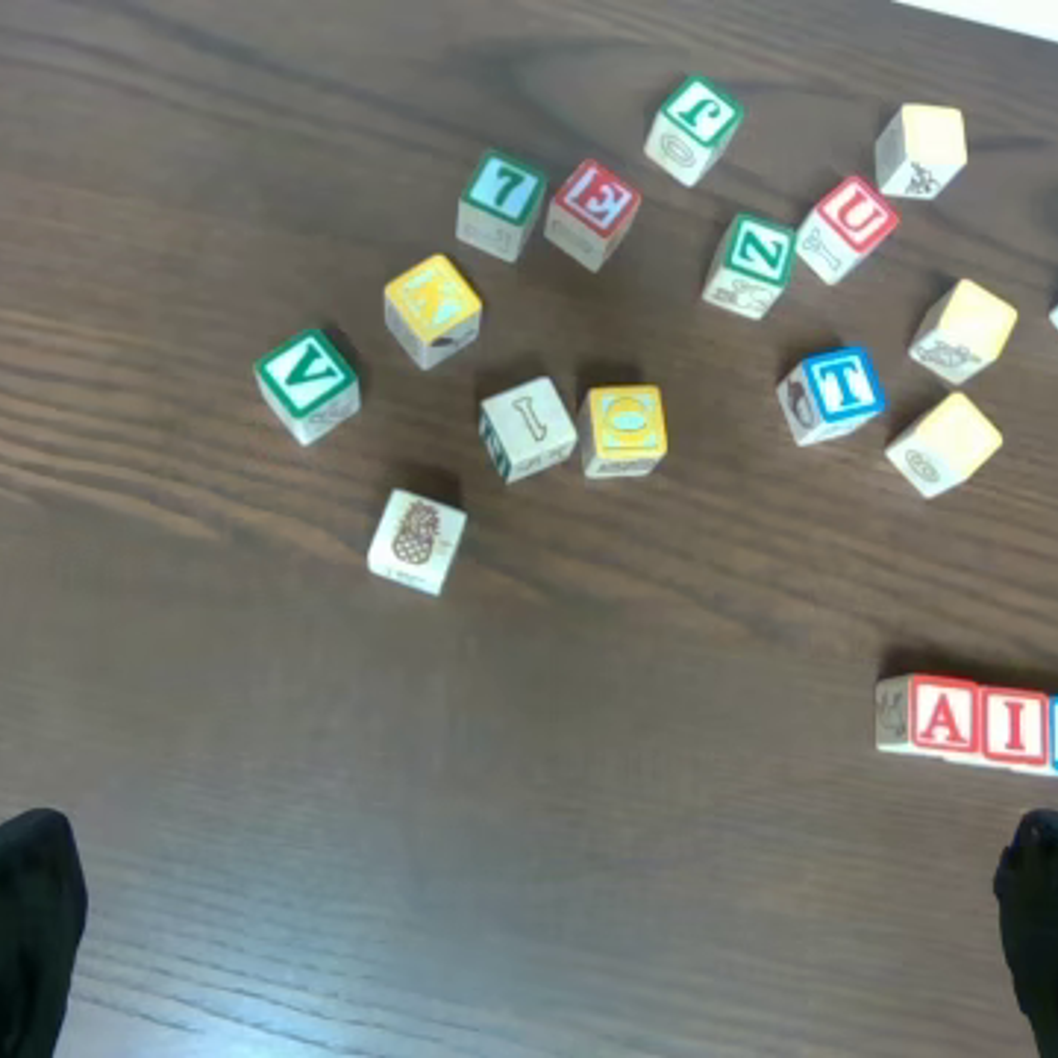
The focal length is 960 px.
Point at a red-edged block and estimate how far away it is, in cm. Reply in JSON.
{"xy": [1012, 706], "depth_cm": 38.2}
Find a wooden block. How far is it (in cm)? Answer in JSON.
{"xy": [697, 116], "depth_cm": 43.0}
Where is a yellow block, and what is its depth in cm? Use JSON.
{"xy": [430, 295], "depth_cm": 39.2}
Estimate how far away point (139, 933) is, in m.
0.350
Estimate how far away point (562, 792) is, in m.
0.381
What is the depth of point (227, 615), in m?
0.381
